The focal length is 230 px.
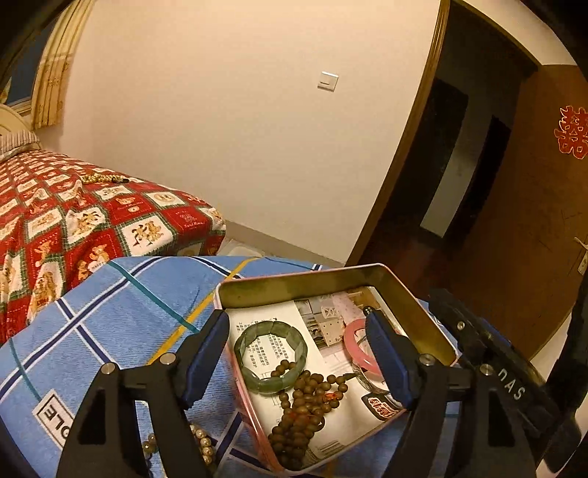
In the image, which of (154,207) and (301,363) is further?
(154,207)

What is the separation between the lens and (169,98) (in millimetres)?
1016

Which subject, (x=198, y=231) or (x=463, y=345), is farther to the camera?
(x=198, y=231)

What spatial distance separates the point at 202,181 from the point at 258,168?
391 mm

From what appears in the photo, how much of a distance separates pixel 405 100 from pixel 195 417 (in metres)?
1.30

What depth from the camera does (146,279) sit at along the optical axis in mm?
187

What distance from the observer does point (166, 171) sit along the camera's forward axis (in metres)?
1.28

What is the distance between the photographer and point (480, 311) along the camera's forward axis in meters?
0.92

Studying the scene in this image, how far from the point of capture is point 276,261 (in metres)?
0.29

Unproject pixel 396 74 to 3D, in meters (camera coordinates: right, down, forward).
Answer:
(0.500, -0.896, 0.779)

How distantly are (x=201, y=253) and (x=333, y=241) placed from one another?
99.1 centimetres

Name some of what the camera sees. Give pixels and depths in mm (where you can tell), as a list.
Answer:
- pink bangle [354,343]
- doorway [452,176]: 2267 mm
- red patterned cover [66,217]
- tablecloth [121,305]: 155 mm
- wooden door [543,205]
- pink tin box [415,305]: 223 mm

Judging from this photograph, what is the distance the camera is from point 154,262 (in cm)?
20.7

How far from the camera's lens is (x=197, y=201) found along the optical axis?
0.49 meters

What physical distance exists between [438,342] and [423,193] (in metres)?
2.84

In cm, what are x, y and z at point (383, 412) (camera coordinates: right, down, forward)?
(7.6, 13.9, 15.1)

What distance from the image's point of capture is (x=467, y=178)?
2203 millimetres

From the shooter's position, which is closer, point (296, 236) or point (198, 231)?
point (198, 231)
